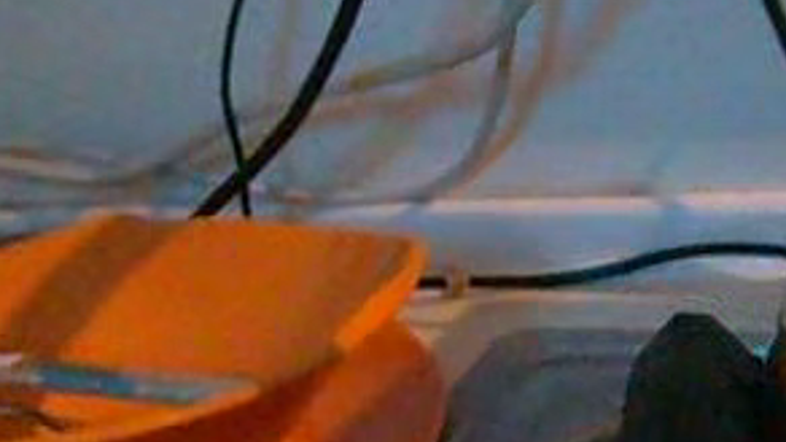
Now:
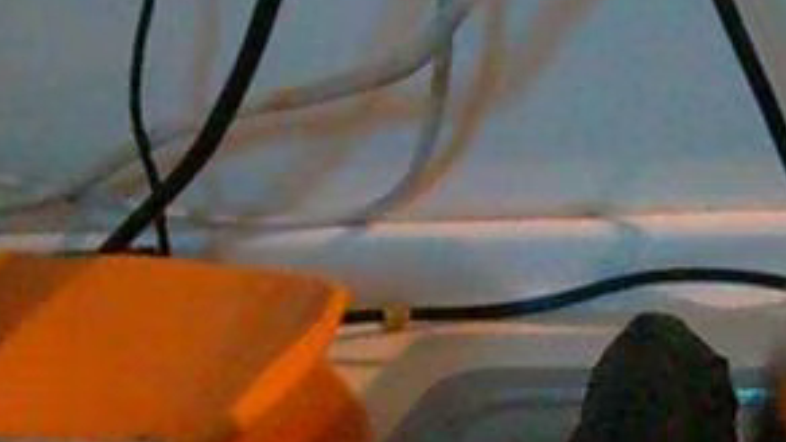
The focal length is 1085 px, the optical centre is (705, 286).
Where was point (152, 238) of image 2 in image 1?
[236, 209]
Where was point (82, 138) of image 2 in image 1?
[172, 117]
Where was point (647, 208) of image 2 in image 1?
[689, 188]
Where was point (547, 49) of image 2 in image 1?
[602, 37]
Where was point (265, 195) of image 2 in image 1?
[337, 171]
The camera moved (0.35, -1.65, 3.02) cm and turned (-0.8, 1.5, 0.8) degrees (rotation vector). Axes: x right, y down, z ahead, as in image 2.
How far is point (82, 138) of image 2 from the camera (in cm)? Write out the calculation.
Same point in image 1: (172, 117)
Lens distortion: small
With the camera's turn undone = (172, 117) rotated by (0.8, -1.5, -0.8) degrees = (133, 107)
Disparity in x = 133 - 82 = 51 px
Pixels from centre = 133 - 705 = -572 px
Depth = (focal length × move right - pixels from centre × move ahead) / disparity = (1085 × 0.35 - (-572) × 3.02) / 51 = (379.75 - (-1727.44)) / 51 = 2107.19 / 51 = 41.3 cm
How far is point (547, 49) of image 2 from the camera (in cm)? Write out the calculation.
Same point in image 1: (602, 37)
Lens distortion: small
With the camera's turn undone = (602, 37) rotated by (0.8, -1.5, -0.8) degrees = (569, 22)
Disparity in y = 22 - 49 = -27 px
Pixels from centre = 22 - 286 = -264 px
Depth = (focal length × move down - pixels from centre × move ahead) / disparity = (1085 × (-1.65) - (-264) × 3.02) / (-27) = (-1790.25 - (-797.28)) / (-27) = -992.97 / (-27) = 36.8 cm
